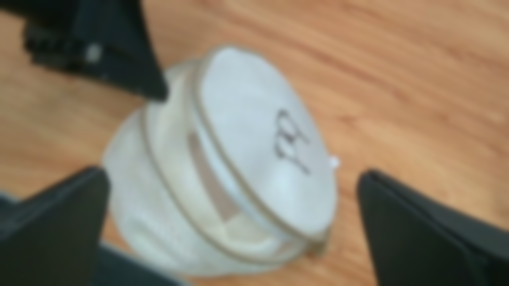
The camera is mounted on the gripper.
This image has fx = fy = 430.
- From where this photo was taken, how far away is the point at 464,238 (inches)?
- 3.5 inches.
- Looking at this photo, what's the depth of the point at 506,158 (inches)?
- 17.6 inches.
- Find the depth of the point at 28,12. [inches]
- 9.3 inches.
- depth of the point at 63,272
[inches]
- 4.4 inches.
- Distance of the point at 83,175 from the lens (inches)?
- 5.2 inches.
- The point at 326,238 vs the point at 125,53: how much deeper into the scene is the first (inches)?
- 1.7 inches.
